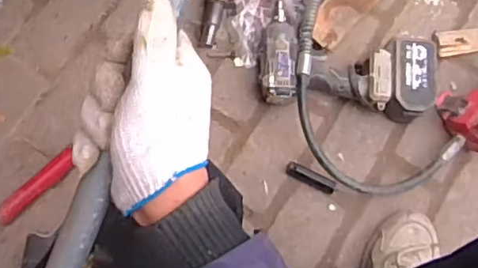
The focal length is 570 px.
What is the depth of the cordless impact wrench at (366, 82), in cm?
88.1
